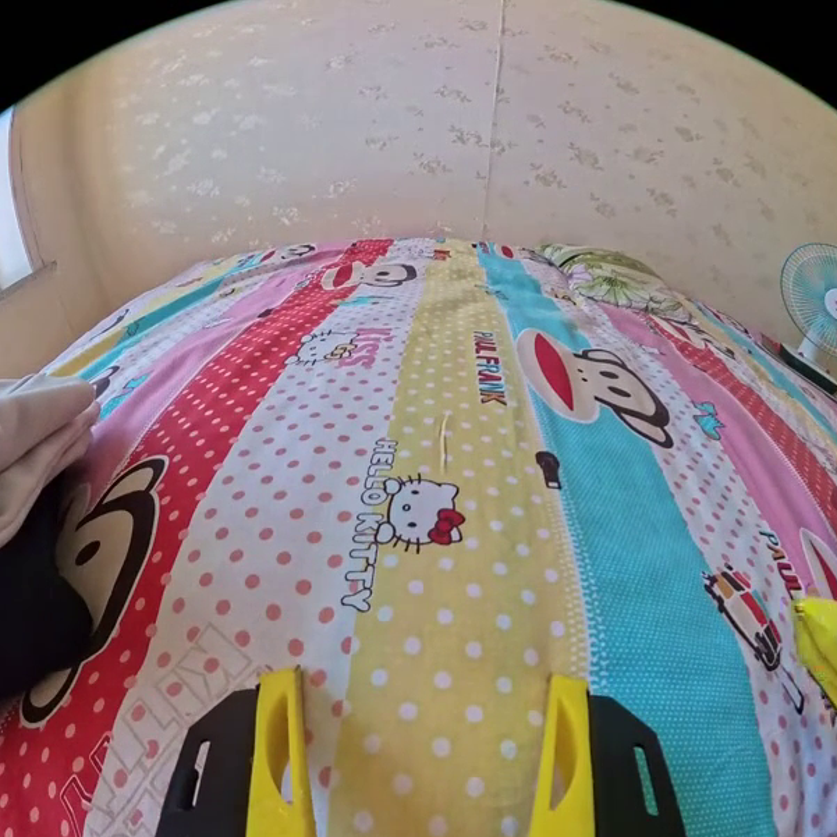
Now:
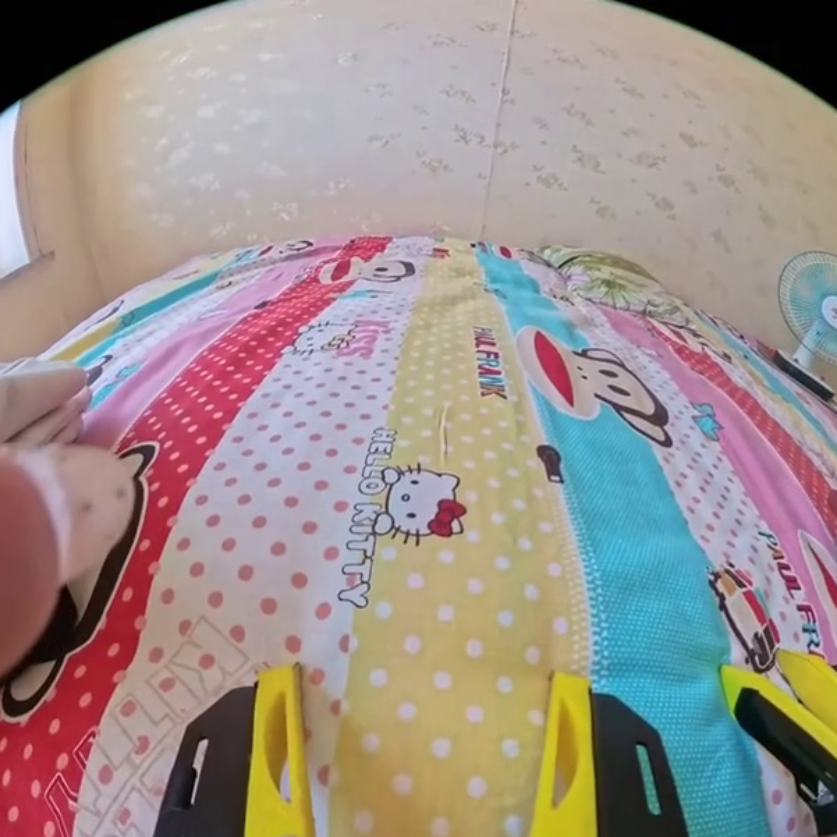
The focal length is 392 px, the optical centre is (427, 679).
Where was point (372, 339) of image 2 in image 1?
[374, 347]
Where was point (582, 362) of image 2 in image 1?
[583, 364]
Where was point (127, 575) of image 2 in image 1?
[140, 586]
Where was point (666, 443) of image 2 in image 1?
[666, 444]
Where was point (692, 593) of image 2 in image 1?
[689, 597]
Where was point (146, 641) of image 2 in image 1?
[156, 647]
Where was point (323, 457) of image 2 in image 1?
[327, 469]
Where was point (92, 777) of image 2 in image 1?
[108, 780]
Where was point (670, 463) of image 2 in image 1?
[670, 464]
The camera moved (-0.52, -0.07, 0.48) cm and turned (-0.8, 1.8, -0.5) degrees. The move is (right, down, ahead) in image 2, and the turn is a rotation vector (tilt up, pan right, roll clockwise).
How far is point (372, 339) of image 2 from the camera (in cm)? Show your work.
In image 1: (374, 347)
Lens distortion: too large to triangulate
Estimated depth ≈ 27.4 cm
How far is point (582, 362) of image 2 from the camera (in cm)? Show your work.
In image 1: (583, 364)
Lens distortion: too large to triangulate
Estimated depth ≈ 30.3 cm
